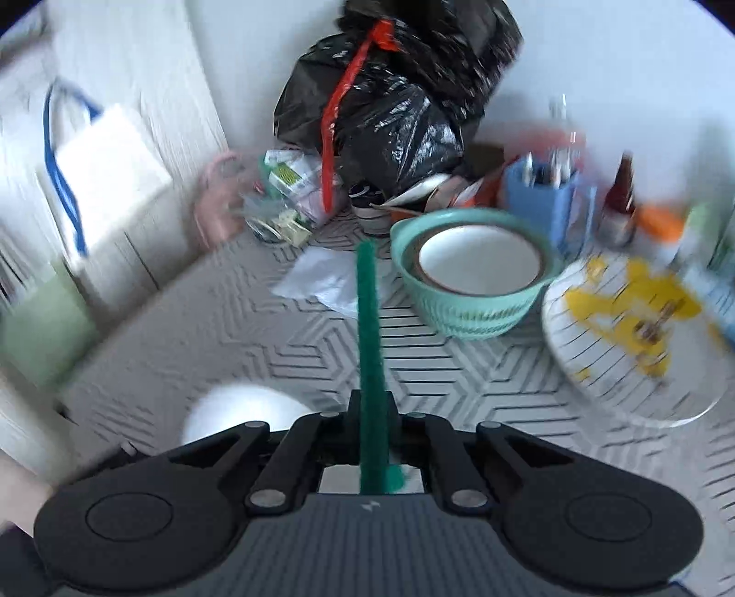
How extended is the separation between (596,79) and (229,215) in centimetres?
63.8

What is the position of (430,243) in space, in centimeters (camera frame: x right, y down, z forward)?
(5.9, -7.0, 31.6)

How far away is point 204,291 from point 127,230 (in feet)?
1.519

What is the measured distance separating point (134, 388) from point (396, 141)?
43.6 cm

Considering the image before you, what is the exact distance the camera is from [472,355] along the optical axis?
0.972ft

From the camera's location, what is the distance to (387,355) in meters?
0.318

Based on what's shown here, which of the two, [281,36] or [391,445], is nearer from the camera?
[391,445]

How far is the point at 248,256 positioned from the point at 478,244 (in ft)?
1.173

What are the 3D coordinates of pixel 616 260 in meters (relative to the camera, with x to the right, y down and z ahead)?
(0.269, -0.062, 0.298)

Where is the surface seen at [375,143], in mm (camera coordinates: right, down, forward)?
(8, -199, 357)

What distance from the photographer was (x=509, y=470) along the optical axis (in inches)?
2.52

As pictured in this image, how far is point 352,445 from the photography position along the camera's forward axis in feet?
0.299

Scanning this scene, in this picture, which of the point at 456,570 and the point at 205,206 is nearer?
the point at 456,570

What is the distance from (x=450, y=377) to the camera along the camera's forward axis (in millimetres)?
285

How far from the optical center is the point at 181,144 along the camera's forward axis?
2.373 feet

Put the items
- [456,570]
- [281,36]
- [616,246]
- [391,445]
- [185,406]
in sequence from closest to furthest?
[456,570]
[391,445]
[185,406]
[616,246]
[281,36]

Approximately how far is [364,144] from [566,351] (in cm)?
30.6

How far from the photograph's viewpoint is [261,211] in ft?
1.543

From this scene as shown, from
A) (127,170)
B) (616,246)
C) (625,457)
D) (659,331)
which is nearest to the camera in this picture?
(625,457)

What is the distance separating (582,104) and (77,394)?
803mm

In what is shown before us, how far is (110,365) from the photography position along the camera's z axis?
39.7cm

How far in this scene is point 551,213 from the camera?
0.310 m

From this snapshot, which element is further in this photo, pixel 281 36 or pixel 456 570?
pixel 281 36
